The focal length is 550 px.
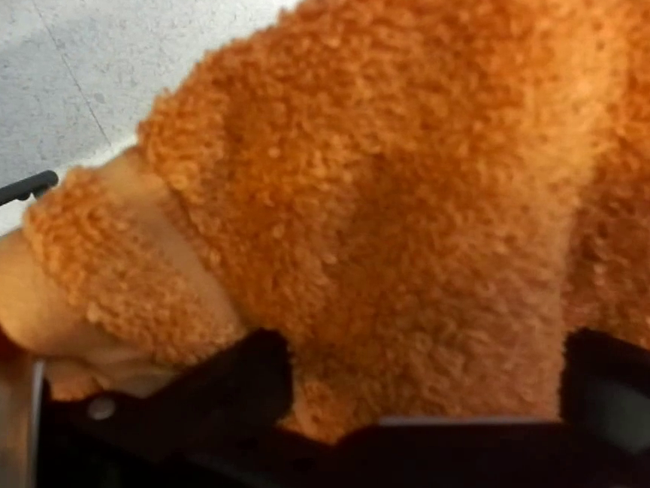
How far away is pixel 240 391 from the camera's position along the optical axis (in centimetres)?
10.4

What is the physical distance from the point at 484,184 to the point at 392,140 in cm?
2.0

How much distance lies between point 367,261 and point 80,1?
0.670 meters

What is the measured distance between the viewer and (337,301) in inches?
4.71

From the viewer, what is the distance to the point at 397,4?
3.97 inches

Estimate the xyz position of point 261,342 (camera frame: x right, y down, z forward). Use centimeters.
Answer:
(-1.4, 2.1, 11.7)

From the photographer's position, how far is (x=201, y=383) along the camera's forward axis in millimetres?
103

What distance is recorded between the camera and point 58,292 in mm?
105

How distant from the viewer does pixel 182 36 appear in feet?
2.154

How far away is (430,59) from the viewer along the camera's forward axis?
0.341 feet

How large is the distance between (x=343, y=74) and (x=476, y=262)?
0.044 meters

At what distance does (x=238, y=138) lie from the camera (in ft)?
0.365

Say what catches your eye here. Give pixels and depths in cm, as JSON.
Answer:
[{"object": "towel", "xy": [428, 191], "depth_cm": 10.8}]

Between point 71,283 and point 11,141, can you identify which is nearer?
point 71,283

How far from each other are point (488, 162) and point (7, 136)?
736 millimetres

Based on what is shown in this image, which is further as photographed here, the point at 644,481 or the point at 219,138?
the point at 219,138

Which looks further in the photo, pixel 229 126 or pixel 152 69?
pixel 152 69

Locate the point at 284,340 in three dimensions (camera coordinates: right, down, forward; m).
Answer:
(-0.009, 0.021, 0.121)
